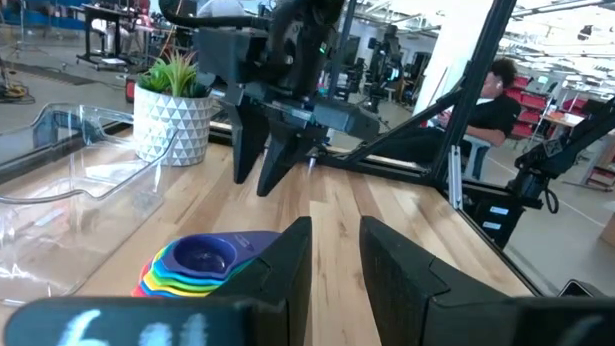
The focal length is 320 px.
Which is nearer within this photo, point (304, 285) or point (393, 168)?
point (304, 285)

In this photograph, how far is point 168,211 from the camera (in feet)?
1.45

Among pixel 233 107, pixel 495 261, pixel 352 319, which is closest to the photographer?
pixel 233 107

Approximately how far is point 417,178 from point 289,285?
0.77 metres

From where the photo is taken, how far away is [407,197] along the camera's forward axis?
0.69m

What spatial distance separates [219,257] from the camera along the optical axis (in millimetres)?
278

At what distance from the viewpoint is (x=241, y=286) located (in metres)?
0.06

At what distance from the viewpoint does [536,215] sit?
133.73 inches

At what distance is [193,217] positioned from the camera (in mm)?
443

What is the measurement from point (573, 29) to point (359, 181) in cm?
511.8

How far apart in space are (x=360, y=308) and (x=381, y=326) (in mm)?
284

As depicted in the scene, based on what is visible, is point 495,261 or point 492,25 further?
point 492,25

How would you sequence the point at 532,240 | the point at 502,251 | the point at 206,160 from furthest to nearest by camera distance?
the point at 532,240 > the point at 206,160 > the point at 502,251

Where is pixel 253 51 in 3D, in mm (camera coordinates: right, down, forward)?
(-37, -84, 225)

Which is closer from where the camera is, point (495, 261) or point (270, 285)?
point (270, 285)

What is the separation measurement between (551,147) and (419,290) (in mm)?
881

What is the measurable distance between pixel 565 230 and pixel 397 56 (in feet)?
9.30

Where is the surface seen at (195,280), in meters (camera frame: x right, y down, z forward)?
(-0.082, 0.079, 0.237)

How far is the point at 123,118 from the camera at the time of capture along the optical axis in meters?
0.68

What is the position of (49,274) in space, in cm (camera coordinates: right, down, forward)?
(-24.1, 9.5, 30.1)

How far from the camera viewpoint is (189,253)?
0.899 feet

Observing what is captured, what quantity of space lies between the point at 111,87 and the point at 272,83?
4626 mm

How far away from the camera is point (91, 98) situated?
350.8 centimetres
